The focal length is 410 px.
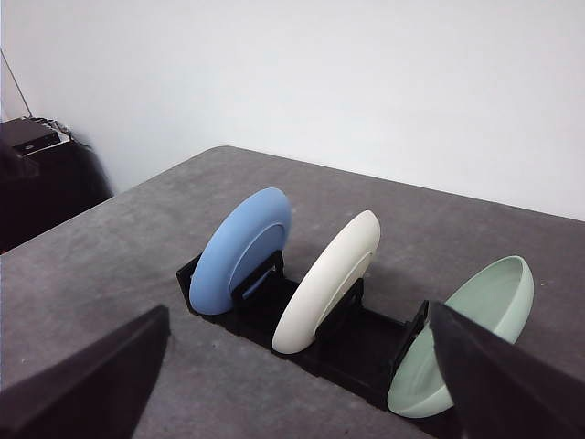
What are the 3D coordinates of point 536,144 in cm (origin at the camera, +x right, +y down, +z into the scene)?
(38.8, -12.1, 68.6)

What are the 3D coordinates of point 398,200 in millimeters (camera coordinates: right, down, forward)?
(195, -35, 820)

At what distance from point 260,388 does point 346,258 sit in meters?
0.208

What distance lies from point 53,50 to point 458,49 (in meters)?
1.430

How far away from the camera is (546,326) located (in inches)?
20.79

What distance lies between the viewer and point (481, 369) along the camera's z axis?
0.314 ft

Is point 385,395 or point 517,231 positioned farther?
point 517,231

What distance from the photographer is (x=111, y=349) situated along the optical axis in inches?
3.68

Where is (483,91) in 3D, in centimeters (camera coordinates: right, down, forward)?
(30.6, -21.2, 69.6)

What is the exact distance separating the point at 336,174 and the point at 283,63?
0.884 feet

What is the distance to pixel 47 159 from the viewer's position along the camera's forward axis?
160.8 cm

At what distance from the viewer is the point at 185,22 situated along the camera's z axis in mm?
1019

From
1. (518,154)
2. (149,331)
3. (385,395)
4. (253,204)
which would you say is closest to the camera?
(149,331)

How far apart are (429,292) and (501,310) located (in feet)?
0.717

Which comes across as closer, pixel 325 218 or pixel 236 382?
pixel 236 382

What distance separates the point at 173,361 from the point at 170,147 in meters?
0.936

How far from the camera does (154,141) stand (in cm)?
138.4

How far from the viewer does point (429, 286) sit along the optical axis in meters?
0.615

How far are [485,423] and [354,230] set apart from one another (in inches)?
13.35

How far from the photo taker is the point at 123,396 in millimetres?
96

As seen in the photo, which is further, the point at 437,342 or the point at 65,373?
the point at 437,342

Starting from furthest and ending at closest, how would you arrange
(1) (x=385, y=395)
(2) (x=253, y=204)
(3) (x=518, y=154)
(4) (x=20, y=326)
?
(3) (x=518, y=154) > (4) (x=20, y=326) > (2) (x=253, y=204) > (1) (x=385, y=395)

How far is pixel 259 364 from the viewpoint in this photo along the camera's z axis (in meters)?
0.533
